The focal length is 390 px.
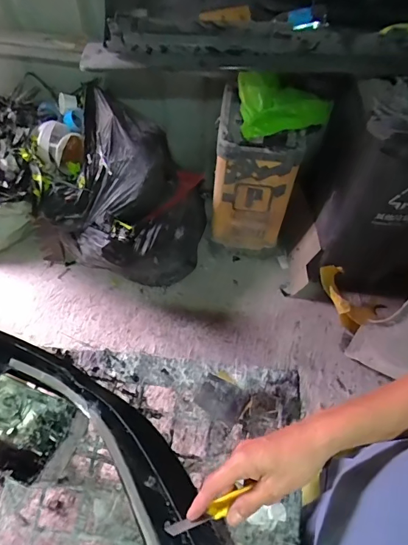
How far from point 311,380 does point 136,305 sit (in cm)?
77.7

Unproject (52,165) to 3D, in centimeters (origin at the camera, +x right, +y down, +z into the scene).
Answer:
(-56.7, -40.0, 147.0)

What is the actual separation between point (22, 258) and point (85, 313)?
1.440 ft

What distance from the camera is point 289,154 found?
1.34 m

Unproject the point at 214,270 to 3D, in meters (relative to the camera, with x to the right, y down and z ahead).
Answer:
(0.049, -0.007, 1.800)

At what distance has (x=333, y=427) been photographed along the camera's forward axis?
0.40 metres

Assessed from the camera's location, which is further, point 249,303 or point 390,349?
point 249,303

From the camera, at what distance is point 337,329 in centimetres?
164.2

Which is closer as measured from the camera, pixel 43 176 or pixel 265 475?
pixel 265 475

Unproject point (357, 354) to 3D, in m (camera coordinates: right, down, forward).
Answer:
(0.592, 0.316, 1.511)

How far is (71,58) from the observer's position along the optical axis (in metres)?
1.42

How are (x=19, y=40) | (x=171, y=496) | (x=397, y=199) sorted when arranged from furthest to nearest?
(x=19, y=40) > (x=397, y=199) > (x=171, y=496)

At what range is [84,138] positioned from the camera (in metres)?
1.48

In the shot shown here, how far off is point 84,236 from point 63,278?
372mm

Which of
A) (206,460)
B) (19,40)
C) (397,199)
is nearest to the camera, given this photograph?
(206,460)

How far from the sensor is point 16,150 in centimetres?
142.9

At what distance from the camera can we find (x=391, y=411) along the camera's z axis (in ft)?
1.28

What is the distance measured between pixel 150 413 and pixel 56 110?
139.6 cm

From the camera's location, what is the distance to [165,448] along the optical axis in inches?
20.17

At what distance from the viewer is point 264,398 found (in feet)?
2.00

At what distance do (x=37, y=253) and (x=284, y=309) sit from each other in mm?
1137

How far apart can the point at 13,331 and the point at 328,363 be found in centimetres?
130.3

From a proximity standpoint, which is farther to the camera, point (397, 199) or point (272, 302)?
point (272, 302)
